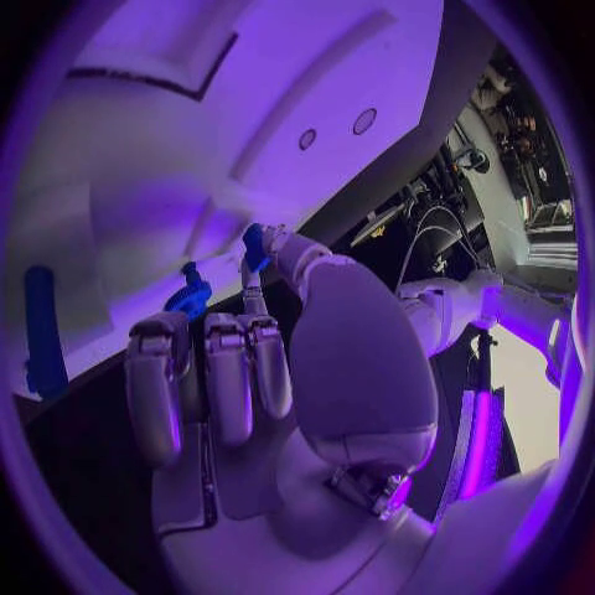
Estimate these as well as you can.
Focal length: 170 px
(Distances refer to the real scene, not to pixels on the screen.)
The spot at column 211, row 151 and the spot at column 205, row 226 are 48 millimetres apart.
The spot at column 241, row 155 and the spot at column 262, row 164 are 13 millimetres apart.
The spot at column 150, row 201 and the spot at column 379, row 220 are 1586 millimetres apart.
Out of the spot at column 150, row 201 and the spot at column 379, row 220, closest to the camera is the spot at column 150, row 201.
